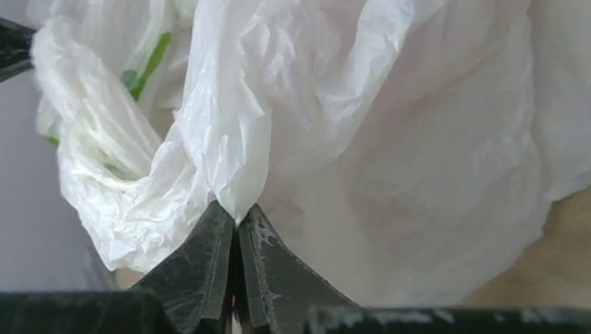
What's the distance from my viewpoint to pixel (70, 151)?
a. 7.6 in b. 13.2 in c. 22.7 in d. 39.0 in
a.
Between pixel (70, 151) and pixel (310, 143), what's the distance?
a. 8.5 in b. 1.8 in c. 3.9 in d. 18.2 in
c.
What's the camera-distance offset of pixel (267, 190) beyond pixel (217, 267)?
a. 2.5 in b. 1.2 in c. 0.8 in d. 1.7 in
d.
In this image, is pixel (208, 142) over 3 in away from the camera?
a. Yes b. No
a.
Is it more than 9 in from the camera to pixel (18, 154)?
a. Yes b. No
a.
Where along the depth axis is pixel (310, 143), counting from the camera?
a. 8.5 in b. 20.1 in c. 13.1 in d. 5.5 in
d.
